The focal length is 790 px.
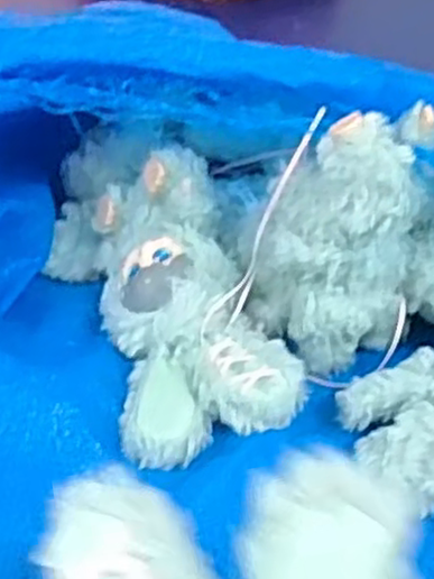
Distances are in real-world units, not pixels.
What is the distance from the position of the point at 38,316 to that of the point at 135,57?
0.187 meters

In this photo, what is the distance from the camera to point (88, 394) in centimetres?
50.9

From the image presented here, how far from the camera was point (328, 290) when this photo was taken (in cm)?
50.8

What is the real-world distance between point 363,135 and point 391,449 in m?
0.182

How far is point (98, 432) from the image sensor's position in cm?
49.2

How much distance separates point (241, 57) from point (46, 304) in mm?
220

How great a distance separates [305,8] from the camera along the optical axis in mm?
1101

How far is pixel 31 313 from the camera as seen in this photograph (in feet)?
1.914

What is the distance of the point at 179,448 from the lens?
47.2 centimetres

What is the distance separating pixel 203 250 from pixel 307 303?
8.0 cm

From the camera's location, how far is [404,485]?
0.435 meters

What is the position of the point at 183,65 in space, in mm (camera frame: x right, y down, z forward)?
(-21, -141, 548)

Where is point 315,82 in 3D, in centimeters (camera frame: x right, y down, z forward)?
(6.2, -12.5, 52.1)

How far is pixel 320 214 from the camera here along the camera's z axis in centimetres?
49.2

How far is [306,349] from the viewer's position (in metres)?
0.525

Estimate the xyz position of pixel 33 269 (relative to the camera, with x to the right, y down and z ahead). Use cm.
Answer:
(-14.1, -1.2, 62.7)
